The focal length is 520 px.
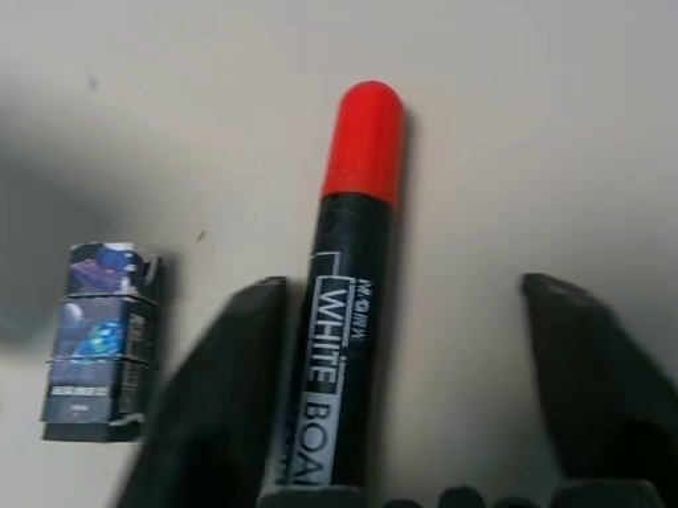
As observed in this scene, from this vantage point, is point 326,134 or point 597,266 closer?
point 597,266

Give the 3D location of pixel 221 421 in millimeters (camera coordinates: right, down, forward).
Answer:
(-17, 24, 76)

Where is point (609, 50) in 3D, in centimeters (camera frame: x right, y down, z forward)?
(7.5, -5.6, 14.1)

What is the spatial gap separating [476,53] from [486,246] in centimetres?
5.8

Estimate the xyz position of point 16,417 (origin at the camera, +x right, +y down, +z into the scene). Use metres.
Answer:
(-0.079, 0.040, 0.130)

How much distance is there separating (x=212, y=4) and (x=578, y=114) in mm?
114

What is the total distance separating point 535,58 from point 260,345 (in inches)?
4.36

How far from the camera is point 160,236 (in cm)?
14.1

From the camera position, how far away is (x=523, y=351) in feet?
0.392

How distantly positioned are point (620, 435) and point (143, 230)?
12.0 centimetres

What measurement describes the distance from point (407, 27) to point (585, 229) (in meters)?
0.077

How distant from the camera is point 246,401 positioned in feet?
0.270

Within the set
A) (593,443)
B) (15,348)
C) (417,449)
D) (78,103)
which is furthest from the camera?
(78,103)

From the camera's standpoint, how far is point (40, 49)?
0.549 ft

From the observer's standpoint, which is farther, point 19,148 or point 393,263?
point 19,148

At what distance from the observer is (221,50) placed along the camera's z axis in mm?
158

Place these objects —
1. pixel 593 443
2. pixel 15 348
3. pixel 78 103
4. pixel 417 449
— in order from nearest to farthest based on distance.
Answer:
pixel 593 443 → pixel 417 449 → pixel 15 348 → pixel 78 103

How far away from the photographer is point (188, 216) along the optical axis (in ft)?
0.465

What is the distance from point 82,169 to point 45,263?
0.028 m

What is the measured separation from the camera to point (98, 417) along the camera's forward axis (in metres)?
0.112

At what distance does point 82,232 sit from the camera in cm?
14.4

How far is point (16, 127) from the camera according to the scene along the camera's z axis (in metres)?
0.159

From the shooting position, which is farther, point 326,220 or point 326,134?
point 326,134
